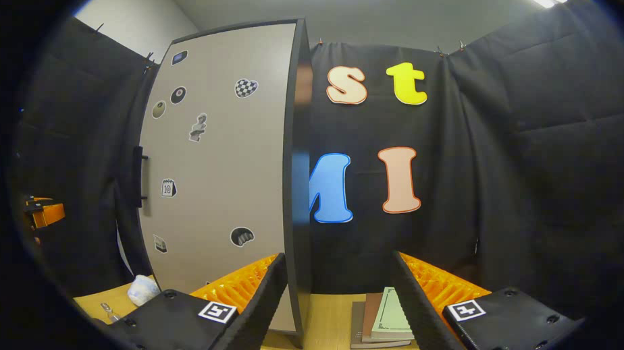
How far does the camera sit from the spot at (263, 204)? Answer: 14.8 in
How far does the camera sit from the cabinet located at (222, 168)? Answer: 14.9 in
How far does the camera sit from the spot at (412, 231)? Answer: 29.9 in
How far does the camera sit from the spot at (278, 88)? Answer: 15.2 in
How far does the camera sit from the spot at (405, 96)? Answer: 34.0 in
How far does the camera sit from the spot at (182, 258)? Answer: 14.7 in
